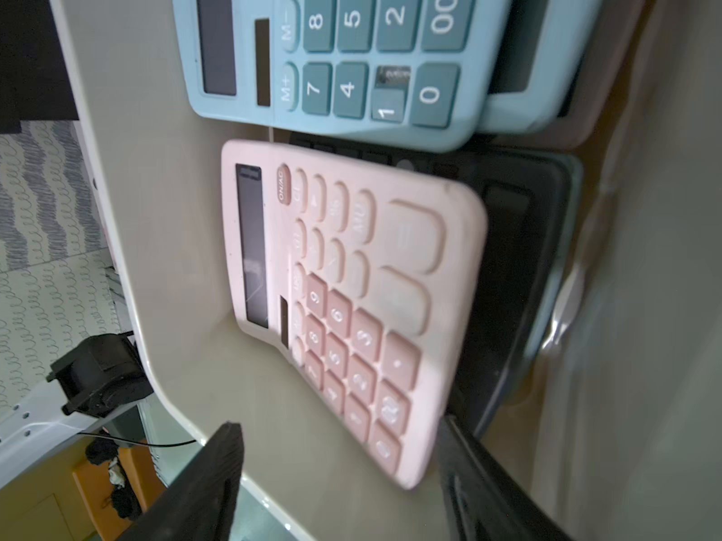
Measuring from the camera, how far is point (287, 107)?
0.444ft

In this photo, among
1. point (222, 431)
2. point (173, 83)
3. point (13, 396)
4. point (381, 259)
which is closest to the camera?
point (222, 431)

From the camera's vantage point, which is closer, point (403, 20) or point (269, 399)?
point (403, 20)

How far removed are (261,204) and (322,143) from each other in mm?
43

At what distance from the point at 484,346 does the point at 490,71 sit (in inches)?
3.51

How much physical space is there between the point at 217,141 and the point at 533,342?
0.183m

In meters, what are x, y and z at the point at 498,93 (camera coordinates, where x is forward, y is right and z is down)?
(0.100, 0.043, -0.052)

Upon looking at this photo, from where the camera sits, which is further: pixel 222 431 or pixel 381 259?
pixel 381 259

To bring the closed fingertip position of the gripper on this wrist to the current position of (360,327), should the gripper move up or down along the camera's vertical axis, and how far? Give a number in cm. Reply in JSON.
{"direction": "up", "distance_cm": 2.8}

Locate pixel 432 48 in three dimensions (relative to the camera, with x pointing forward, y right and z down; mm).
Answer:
(100, 23, -68)

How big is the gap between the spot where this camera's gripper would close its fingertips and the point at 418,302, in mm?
47

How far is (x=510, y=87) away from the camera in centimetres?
9.7

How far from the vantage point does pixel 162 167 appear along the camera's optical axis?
0.490ft

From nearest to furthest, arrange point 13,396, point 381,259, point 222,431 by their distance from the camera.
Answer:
point 222,431, point 381,259, point 13,396

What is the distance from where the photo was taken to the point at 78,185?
531mm

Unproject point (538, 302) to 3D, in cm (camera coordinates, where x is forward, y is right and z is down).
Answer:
(10.9, 6.0, 1.0)

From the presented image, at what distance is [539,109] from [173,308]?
194 millimetres

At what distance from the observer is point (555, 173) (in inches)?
3.79

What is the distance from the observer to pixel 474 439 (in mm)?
85

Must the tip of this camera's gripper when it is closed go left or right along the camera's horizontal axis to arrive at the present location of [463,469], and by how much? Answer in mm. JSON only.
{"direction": "right", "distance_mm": 33}

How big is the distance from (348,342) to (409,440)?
42mm

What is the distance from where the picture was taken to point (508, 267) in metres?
0.110

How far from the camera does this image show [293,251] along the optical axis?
0.493ft

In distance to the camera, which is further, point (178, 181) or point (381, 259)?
point (178, 181)

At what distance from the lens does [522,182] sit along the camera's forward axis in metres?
0.103

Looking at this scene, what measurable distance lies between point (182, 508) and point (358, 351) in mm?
77

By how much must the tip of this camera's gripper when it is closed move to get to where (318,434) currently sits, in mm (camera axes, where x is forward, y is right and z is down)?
(62, -15, 31)
